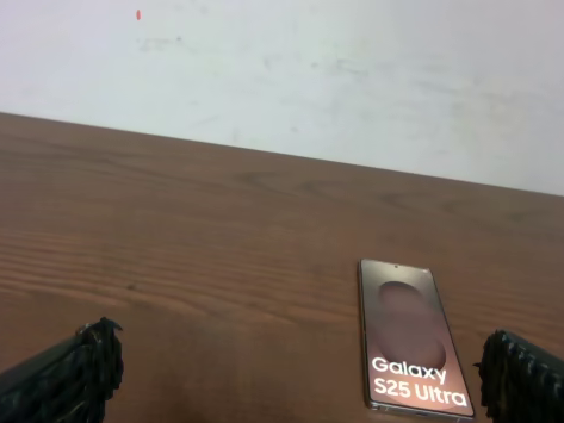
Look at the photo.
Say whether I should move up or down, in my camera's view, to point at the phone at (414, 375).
Down.
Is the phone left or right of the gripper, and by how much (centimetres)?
8.6 cm to the right.
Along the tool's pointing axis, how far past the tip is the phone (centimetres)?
~14.1 cm.
